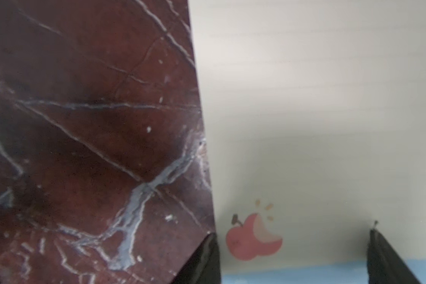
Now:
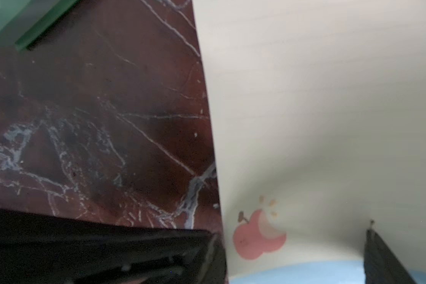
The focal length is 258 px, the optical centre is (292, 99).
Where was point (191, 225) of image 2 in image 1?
[128, 248]
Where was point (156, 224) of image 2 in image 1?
[71, 254]
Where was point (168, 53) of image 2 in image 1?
[118, 22]
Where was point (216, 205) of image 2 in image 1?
[170, 216]
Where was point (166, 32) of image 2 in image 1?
out of view
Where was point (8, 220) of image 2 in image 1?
moved
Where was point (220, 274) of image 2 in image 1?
on the gripper
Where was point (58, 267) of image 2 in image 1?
moved
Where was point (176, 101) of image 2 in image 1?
[122, 86]
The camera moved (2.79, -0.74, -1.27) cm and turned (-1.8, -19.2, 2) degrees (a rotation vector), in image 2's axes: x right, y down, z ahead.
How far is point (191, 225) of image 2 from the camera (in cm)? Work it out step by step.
In image 1: (128, 248)
Lens distortion: small, but non-square pixels can throw off triangulation
Estimated depth ≈ 14.1 cm
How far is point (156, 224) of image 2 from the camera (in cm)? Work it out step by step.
In image 1: (71, 254)
Lens distortion: small, but non-square pixels can throw off triangulation
Estimated depth ≈ 14.9 cm
